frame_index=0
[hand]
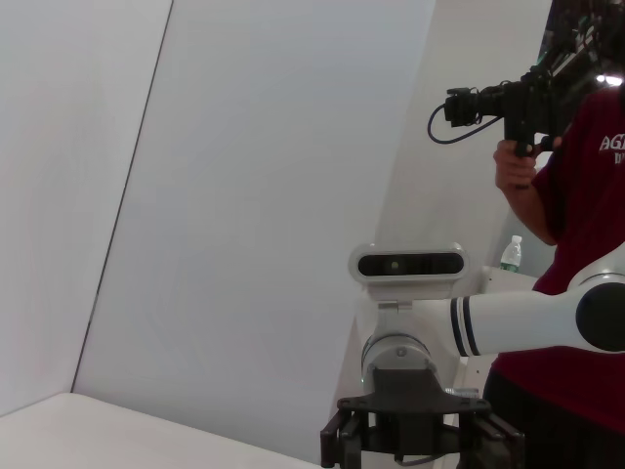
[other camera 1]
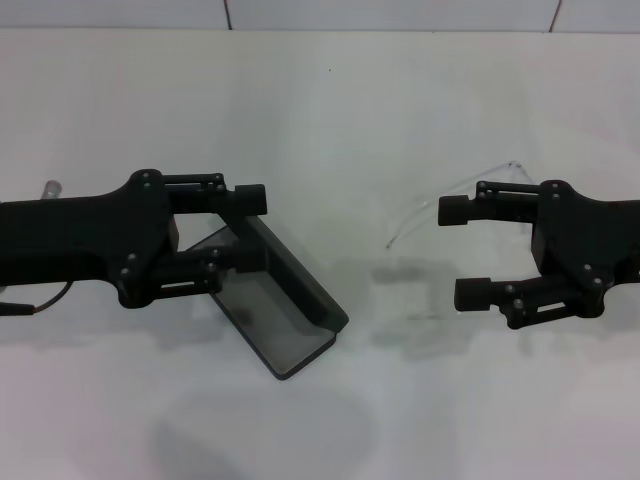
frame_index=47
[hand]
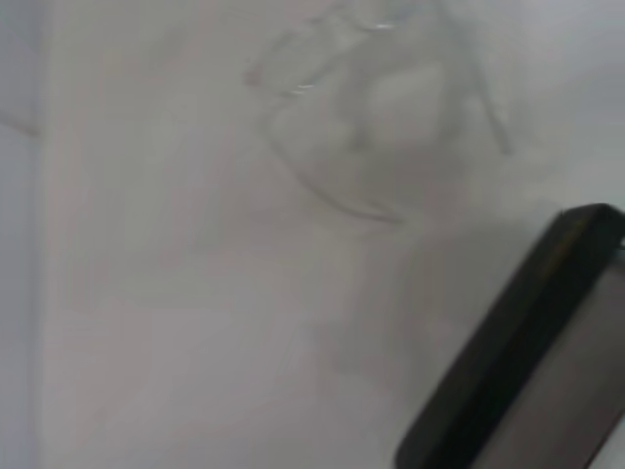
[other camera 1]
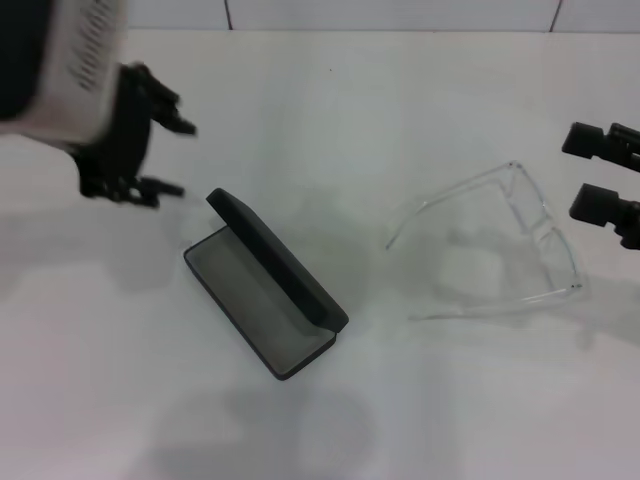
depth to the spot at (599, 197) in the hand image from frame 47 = 349 millimetres
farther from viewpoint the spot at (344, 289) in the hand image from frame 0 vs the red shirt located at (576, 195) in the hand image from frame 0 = The red shirt located at (576, 195) in the hand image from frame 0
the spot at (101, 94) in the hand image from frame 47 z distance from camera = 583 millimetres
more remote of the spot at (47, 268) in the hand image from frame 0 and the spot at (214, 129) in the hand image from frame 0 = The spot at (214, 129) in the hand image from frame 0
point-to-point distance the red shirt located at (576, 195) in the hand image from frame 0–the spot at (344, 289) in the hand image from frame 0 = 490 millimetres
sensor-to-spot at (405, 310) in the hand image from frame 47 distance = 383 millimetres
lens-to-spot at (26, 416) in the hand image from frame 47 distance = 509 millimetres
